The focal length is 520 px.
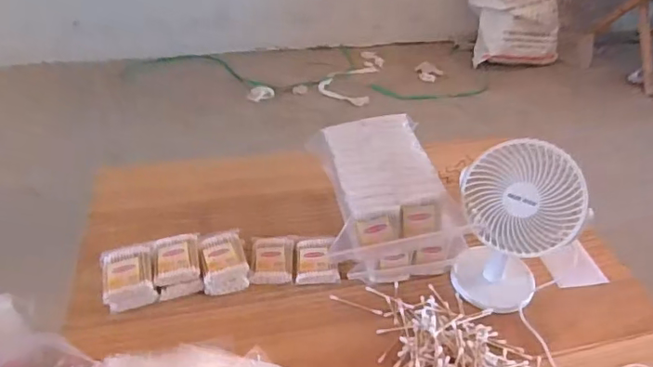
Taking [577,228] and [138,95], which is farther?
[138,95]

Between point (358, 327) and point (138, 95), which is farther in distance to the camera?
point (138, 95)

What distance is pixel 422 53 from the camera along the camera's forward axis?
249.9cm

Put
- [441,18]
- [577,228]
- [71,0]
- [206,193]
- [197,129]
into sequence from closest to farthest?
[577,228] < [206,193] < [197,129] < [71,0] < [441,18]

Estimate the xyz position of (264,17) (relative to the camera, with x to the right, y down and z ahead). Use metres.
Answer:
(-0.278, -0.747, 2.377)

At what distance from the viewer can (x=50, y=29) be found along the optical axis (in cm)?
230.0

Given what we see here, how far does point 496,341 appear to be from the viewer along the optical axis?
631mm

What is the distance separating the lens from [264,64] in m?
2.375

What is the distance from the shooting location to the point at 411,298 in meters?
0.696

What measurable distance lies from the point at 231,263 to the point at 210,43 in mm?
1881

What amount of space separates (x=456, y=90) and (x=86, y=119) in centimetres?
155.1

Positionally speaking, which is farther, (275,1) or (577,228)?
(275,1)

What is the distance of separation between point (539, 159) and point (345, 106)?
158.5 centimetres

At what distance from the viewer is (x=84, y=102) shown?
2.034 meters

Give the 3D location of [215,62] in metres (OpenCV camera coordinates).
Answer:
(-0.497, -0.538, 2.364)

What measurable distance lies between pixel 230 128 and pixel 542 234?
5.023 ft

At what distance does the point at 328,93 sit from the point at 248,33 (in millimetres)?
530

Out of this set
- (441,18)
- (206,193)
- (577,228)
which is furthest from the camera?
(441,18)

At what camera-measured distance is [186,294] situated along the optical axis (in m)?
0.676

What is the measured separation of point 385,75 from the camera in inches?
92.65

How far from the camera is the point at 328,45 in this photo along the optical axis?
2.496 metres

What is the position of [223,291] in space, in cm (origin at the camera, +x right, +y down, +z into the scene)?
(-13.6, 14.3, 68.2)

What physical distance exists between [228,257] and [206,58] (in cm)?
184.8
